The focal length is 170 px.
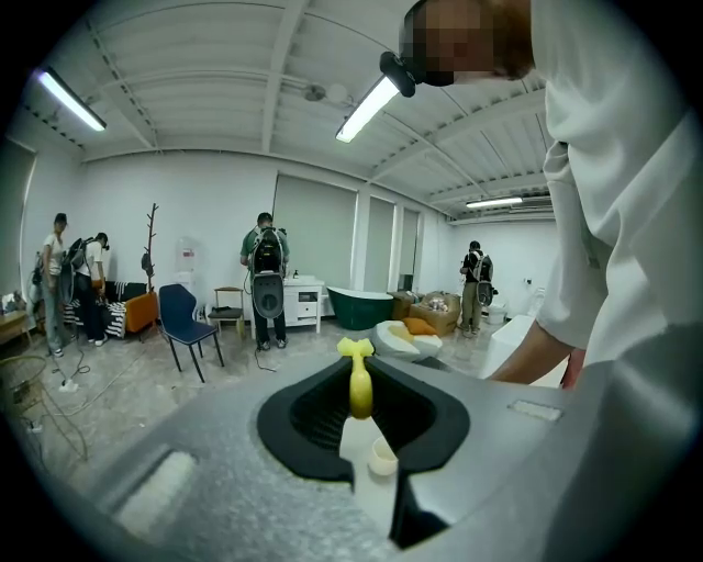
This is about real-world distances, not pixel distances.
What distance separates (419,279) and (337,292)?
2522mm

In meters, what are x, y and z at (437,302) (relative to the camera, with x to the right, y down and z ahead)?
(1.400, 0.428, 2.597)

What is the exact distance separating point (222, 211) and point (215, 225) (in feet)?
0.79

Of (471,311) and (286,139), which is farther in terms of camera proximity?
(471,311)

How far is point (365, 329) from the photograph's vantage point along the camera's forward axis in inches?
111.07

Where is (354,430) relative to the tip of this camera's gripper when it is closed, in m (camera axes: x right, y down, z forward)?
(-0.009, 0.346, 0.227)

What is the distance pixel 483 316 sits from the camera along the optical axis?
144.85 inches

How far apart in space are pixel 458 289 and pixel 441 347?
10.471ft

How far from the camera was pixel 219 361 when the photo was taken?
1389 millimetres

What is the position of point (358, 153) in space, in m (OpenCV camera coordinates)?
(0.069, -2.071, 2.382)

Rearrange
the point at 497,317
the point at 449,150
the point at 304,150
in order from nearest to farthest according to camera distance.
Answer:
the point at 449,150, the point at 304,150, the point at 497,317

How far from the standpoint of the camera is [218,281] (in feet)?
6.92

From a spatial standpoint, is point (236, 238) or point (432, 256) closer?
point (236, 238)

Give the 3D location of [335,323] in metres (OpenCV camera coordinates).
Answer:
(-0.348, 0.853, 2.971)

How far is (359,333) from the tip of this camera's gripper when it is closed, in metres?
2.71

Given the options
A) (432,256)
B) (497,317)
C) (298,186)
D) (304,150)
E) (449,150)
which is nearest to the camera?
(449,150)

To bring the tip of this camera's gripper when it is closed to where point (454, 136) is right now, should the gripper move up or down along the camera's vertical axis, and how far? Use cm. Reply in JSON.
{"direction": "up", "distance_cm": 171.7}

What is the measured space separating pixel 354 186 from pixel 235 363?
3460 mm

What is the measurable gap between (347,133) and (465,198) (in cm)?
325.2

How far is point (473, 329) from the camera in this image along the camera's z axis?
8.752ft

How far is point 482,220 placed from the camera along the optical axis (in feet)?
11.43

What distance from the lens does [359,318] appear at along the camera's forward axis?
2.71 m

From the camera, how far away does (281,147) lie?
6.878 ft

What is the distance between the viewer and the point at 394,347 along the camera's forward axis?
185.8cm

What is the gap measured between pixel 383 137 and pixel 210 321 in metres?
3.57

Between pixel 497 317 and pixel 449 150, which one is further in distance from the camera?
pixel 497 317

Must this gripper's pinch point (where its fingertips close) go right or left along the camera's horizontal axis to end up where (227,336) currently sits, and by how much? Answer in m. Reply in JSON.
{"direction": "left", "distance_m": 1.768}
